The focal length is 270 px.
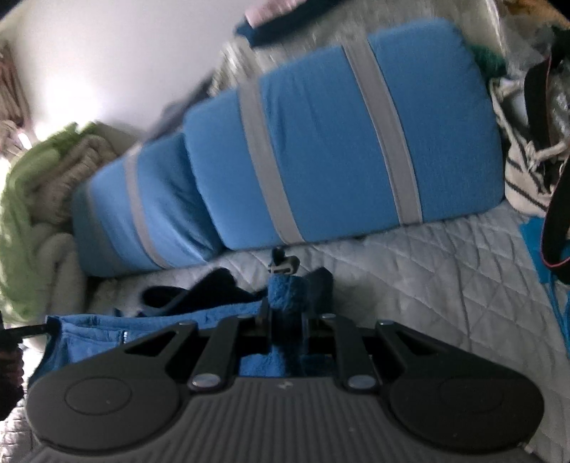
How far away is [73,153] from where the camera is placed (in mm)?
761

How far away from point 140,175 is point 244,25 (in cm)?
42.2

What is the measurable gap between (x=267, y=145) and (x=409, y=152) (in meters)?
0.23

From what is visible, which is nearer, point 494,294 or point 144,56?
point 494,294

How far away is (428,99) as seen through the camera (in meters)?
0.31

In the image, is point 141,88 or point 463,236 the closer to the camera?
point 463,236

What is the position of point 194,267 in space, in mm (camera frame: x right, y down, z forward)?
(-223, 61, 628)

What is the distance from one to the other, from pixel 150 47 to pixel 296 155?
2.413 feet

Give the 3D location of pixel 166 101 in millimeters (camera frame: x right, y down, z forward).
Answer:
(-411, -489, 764)

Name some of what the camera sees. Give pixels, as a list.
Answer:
- blue fleece garment (118, 335)

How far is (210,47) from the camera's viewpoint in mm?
616

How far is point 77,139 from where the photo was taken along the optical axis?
30.52 inches

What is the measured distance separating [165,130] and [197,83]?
0.757 ft

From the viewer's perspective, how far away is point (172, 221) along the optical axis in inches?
22.44

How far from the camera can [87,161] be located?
80.0 centimetres

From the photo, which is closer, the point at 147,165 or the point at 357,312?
the point at 357,312

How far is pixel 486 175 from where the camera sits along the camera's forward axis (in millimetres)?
318

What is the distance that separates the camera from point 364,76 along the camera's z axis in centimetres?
33.3
